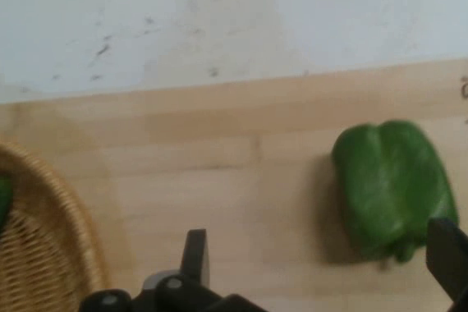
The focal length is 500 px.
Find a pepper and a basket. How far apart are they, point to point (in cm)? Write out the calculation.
Pepper: at (391, 185), depth: about 29.6 cm
Basket: at (43, 271), depth: about 36.0 cm
Difference in the image plane: about 23.8 cm
Depth difference = 36.0 - 29.6 = 6.4 cm
Straight-line distance = sqrt(difference in the image plane^2 + depth difference^2) = sqrt(23.8^2 + 6.4^2) = 24.6 cm
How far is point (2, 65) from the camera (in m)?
0.419
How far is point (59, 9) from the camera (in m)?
0.428
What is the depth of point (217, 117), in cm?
38.2
